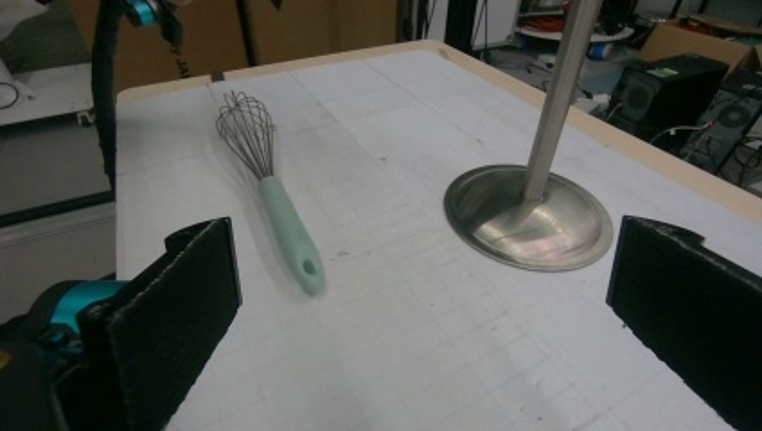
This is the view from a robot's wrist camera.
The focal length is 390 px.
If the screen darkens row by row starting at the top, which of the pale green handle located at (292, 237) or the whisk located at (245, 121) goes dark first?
The whisk
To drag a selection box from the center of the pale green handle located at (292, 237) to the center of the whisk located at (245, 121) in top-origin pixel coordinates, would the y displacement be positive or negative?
Negative
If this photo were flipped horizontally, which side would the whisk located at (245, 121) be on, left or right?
Right
